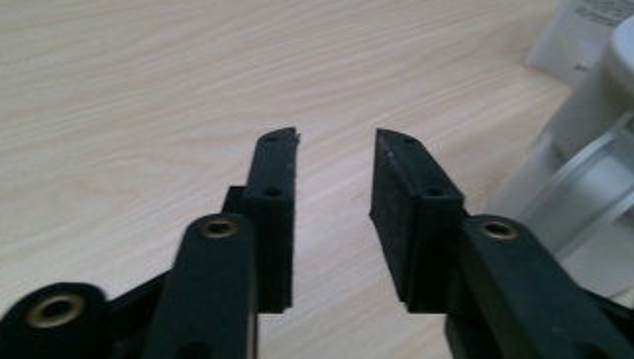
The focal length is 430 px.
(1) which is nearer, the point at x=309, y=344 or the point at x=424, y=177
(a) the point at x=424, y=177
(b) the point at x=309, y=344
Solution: (a) the point at x=424, y=177
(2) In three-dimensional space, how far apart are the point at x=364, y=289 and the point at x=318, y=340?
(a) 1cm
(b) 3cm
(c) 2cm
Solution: (b) 3cm
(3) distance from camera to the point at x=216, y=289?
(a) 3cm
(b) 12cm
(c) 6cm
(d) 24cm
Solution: (c) 6cm
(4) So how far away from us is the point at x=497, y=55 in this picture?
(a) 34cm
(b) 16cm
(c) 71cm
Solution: (a) 34cm
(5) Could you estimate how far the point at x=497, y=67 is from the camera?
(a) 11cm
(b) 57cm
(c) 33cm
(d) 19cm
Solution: (c) 33cm
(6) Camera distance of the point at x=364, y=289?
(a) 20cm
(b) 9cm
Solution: (a) 20cm
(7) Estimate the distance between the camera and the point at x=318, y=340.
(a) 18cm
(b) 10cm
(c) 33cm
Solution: (a) 18cm
